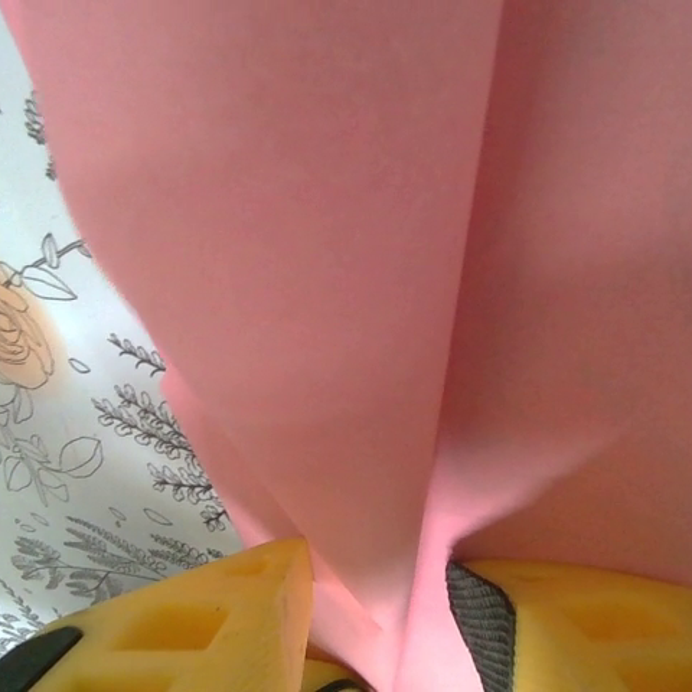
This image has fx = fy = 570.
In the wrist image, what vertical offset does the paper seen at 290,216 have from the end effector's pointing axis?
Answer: Up: 2.2 inches
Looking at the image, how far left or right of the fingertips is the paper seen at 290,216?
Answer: Left: 0.6 inches
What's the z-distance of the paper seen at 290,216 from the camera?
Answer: 2.8 inches
